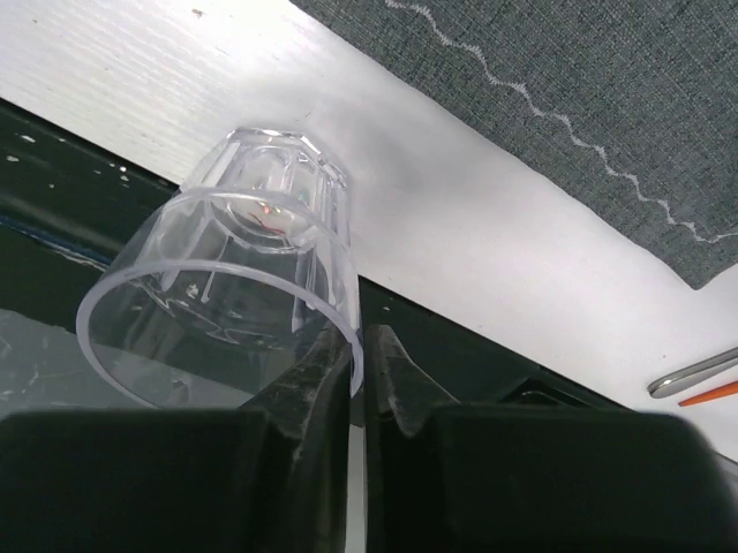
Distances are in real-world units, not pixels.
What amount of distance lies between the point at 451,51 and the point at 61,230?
194mm

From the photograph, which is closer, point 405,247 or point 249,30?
point 249,30

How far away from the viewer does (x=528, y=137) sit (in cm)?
17.7

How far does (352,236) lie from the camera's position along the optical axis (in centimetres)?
21.7

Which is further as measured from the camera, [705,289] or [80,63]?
[705,289]

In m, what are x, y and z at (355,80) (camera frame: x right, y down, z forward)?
(-0.004, -0.070, 0.164)

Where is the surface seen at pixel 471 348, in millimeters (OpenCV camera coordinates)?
(64, 46, 275)

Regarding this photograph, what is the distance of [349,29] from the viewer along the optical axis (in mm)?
151

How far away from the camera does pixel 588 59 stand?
0.514ft

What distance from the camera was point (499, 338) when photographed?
268mm

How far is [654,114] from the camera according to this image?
0.557 ft

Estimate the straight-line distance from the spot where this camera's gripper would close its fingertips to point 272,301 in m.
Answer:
0.045

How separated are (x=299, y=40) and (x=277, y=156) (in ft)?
0.137

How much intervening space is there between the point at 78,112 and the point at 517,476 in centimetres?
20.4

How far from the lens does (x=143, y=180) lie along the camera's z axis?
0.197 meters

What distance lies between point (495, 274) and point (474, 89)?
100 millimetres

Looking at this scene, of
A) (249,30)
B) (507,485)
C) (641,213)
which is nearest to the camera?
(507,485)

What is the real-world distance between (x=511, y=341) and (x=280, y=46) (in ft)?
0.664

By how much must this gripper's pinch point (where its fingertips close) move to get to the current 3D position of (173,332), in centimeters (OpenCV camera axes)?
(-6.5, 0.2, 0.8)

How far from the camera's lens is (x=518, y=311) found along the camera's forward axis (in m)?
0.251

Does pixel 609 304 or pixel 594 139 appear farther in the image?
pixel 609 304

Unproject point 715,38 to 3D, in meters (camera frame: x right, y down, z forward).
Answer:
(0.118, -0.079, 0.152)

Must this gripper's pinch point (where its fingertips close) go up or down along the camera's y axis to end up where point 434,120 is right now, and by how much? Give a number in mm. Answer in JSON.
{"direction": "up", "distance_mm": 78}

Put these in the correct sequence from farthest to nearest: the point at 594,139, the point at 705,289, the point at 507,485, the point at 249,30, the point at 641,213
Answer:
the point at 705,289, the point at 641,213, the point at 594,139, the point at 249,30, the point at 507,485

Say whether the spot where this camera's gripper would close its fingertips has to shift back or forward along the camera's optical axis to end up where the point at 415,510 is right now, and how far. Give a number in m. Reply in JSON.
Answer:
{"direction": "back", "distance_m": 0.111}

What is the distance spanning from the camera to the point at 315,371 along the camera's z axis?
0.316 feet

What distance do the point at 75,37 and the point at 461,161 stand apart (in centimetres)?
14.8
